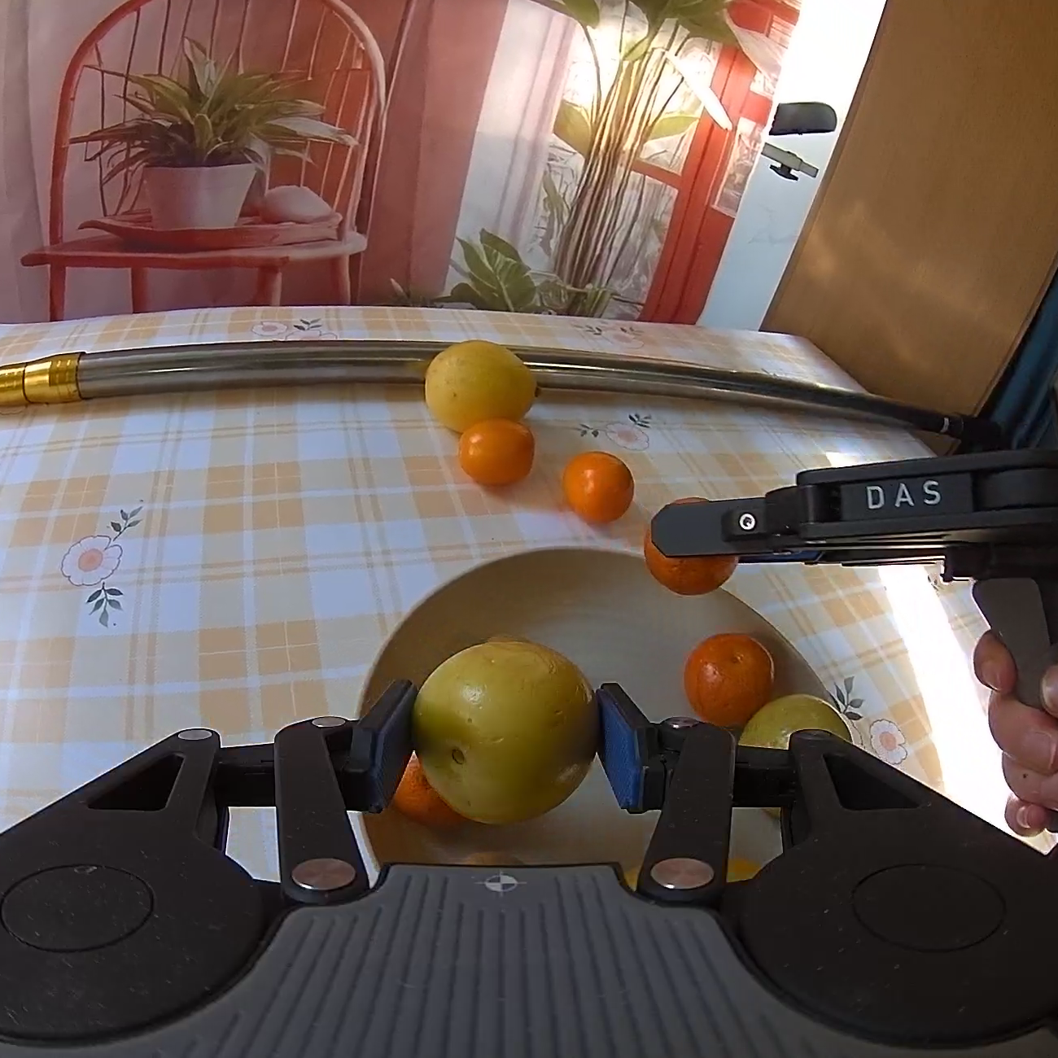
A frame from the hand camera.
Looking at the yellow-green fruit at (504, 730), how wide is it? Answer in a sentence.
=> I'd say 4.0 centimeters.
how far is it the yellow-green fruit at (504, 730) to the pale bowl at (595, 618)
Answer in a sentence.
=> My estimate is 14.8 centimeters.
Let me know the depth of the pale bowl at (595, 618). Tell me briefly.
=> About 26.0 centimeters from the camera.
